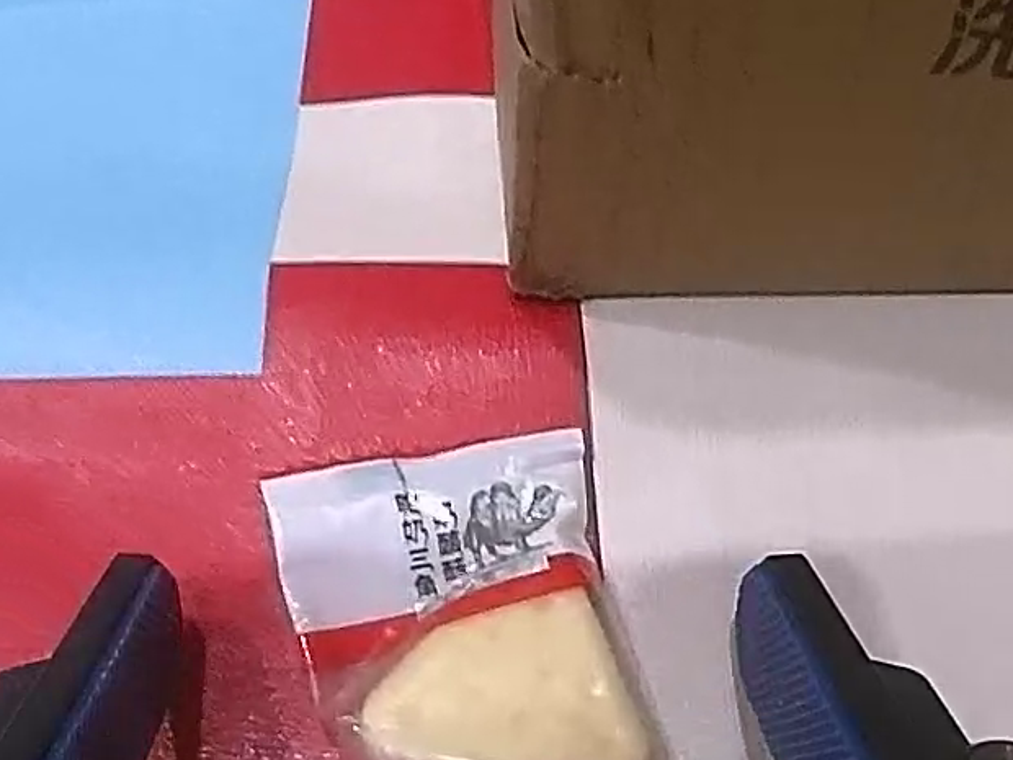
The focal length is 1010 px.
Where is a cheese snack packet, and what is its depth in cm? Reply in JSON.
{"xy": [502, 759], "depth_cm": 10.7}
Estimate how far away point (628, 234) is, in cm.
13.9
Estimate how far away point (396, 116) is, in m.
0.18
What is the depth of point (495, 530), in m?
0.12
